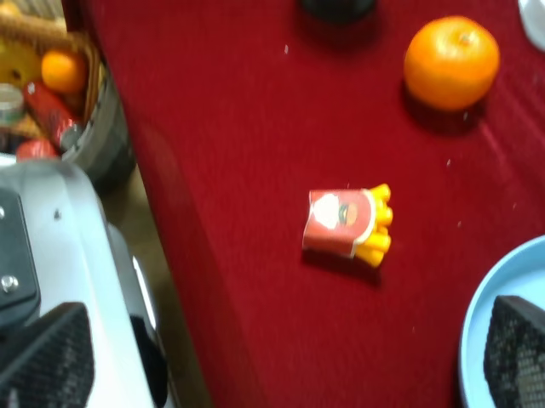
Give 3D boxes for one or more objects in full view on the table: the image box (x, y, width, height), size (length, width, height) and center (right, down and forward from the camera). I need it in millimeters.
toy french fries: [303, 184, 90, 83], [59, 53, 35], [54, 15, 382] mm

